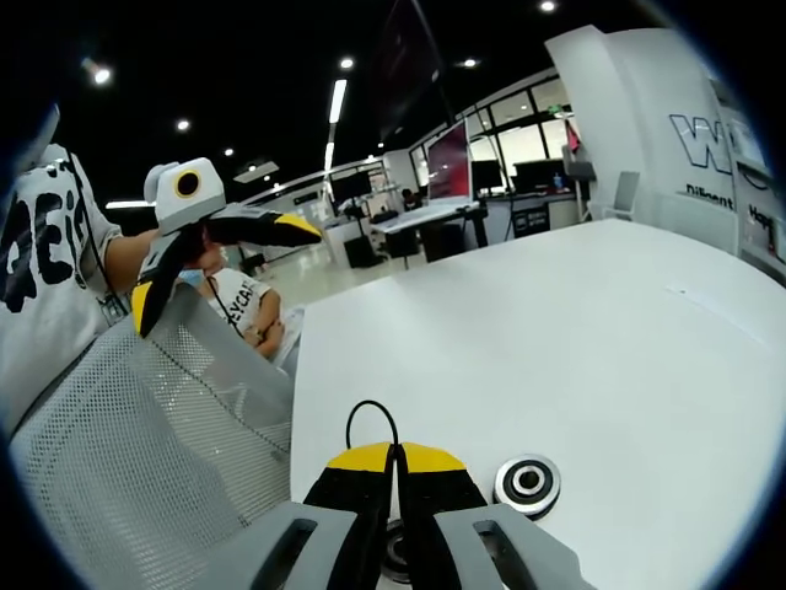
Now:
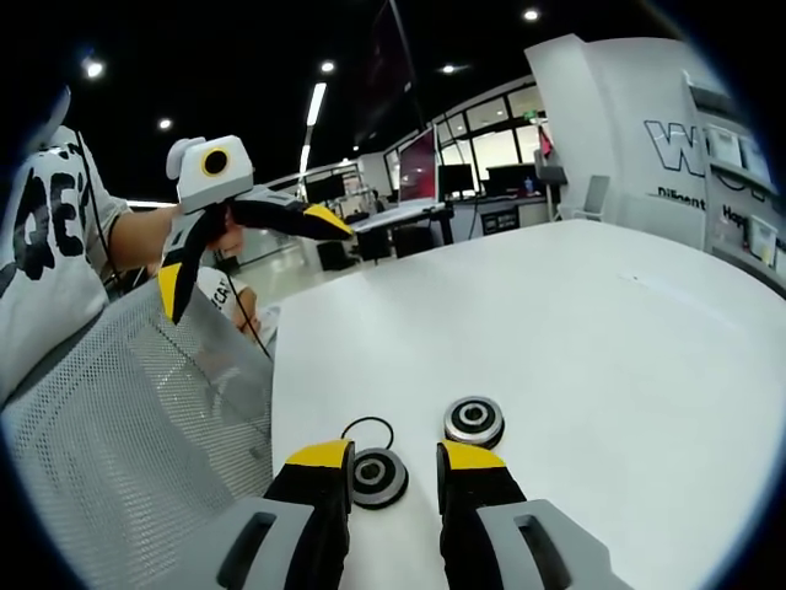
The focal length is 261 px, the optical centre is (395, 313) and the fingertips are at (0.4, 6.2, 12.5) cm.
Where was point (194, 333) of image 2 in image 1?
[199, 351]
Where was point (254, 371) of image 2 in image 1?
[266, 386]
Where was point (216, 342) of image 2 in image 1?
[221, 359]
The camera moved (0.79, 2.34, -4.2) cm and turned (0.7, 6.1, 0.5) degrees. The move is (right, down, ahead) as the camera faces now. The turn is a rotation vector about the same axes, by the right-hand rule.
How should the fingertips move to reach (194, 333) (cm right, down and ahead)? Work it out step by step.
In image 1: (199, 351)
Lens distortion: too large to triangulate
Estimated depth ≈ 23.5 cm
Right of the camera ≈ -23.1 cm
Down from the camera ≈ 2.4 cm
From the fingertips = (right, down, depth) - fingertips = (-23.1, 2.4, 23.5) - (0.4, 6.2, 12.5) = (-23.5, -3.8, 11.0) cm
Between the fingers? no
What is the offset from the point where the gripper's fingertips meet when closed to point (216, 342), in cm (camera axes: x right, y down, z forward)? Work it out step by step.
In image 1: (221, 359)
Lens distortion: too large to triangulate
Estimated depth ≈ 26.3 cm
Right of the camera ≈ -21.8 cm
Down from the camera ≈ 3.6 cm
From the fingertips = (right, down, depth) - fingertips = (-21.8, 3.6, 26.3) - (0.4, 6.2, 12.5) = (-22.2, -2.6, 13.8) cm
Between the fingers? no
